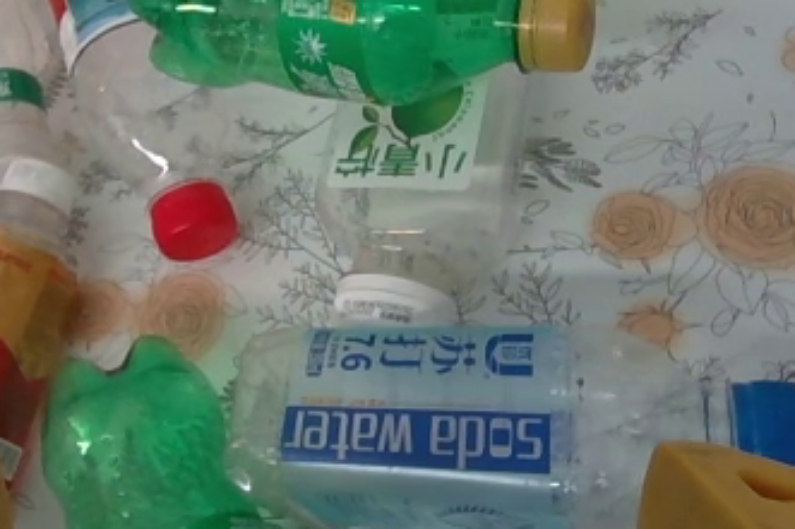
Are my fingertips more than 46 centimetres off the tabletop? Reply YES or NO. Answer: NO
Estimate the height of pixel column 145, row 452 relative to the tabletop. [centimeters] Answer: 5 centimetres
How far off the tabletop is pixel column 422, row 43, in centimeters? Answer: 8 centimetres
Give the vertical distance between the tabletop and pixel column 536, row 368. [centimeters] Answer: 6 centimetres
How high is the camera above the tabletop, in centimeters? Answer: 31 centimetres
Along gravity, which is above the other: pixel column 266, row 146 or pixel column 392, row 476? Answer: pixel column 392, row 476
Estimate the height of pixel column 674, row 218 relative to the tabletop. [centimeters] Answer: 0 centimetres
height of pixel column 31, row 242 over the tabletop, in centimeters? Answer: 4 centimetres
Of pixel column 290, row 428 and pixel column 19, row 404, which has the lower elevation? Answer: pixel column 19, row 404
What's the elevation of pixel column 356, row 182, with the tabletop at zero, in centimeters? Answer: 4 centimetres
